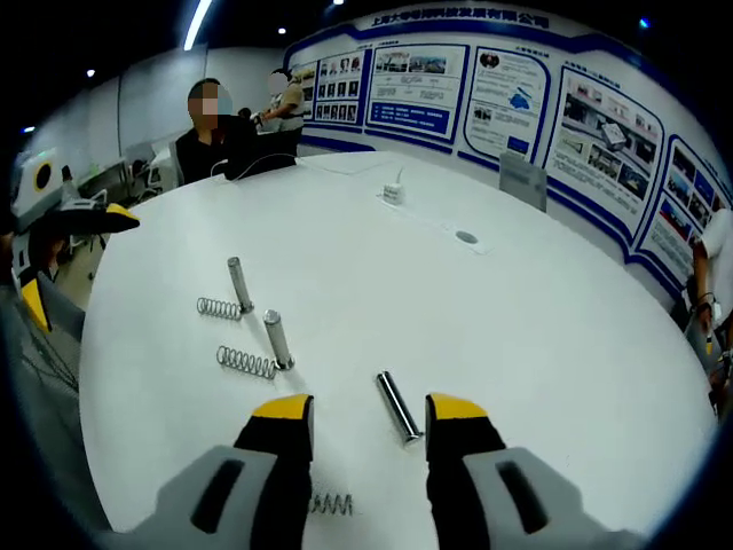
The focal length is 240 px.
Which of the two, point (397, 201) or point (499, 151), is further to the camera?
point (499, 151)

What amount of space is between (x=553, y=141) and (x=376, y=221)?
189.1 cm

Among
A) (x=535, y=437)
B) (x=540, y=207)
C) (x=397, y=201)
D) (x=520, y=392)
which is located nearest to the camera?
(x=535, y=437)

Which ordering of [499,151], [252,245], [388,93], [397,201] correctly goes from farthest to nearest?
[388,93] > [499,151] > [397,201] > [252,245]

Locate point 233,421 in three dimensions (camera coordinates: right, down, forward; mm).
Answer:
(-99, 99, 131)

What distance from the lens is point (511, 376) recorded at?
187 millimetres

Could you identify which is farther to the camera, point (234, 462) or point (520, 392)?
point (520, 392)

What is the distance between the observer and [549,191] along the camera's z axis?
1440 millimetres

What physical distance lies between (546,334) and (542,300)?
7.1 cm

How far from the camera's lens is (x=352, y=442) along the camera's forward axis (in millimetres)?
137

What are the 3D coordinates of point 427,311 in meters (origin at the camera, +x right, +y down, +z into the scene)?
(0.059, 0.029, 0.245)

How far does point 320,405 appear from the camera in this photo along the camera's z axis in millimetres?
156

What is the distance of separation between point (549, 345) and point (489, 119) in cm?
210.4

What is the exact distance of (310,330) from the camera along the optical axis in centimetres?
20.8

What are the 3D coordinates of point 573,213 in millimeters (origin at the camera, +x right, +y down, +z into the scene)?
(1607, -554, 1349)

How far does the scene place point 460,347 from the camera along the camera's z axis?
21.1 cm

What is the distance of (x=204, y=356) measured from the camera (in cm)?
16.5

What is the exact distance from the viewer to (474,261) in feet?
1.104

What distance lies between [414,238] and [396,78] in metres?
2.599

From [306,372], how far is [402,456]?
3.79 inches

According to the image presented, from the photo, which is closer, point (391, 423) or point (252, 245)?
point (391, 423)

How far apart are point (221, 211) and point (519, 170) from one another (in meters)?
1.377

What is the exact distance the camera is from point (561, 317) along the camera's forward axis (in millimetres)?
260
